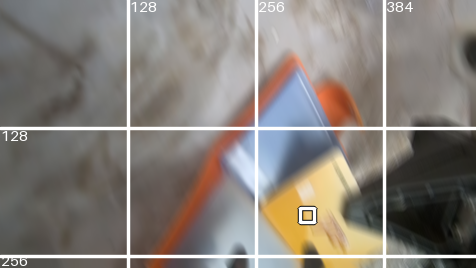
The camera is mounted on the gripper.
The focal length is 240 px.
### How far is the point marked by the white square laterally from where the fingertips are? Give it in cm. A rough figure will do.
2 cm right

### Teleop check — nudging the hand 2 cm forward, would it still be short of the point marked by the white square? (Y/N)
Y

